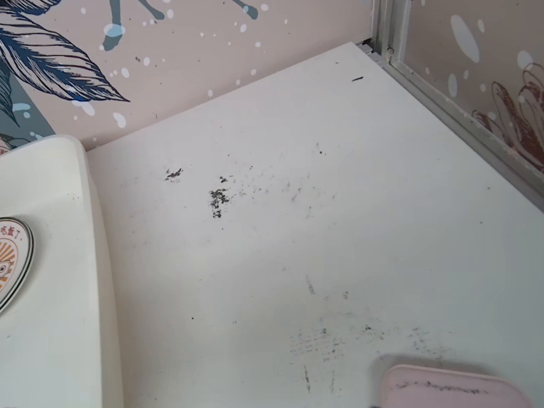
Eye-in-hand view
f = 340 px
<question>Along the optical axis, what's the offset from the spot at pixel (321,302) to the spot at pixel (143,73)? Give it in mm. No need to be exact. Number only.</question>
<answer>191</answer>
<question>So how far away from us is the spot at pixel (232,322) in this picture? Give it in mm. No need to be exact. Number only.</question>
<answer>337</answer>
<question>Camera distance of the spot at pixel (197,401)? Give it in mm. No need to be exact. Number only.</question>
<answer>291</answer>
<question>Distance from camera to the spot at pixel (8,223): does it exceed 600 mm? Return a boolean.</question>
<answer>false</answer>
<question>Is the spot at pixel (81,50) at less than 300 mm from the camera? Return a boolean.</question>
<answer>false</answer>
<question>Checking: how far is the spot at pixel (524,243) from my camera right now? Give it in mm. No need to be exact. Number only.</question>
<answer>365</answer>
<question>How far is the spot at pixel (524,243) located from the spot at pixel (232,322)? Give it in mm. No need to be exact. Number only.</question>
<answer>269</answer>
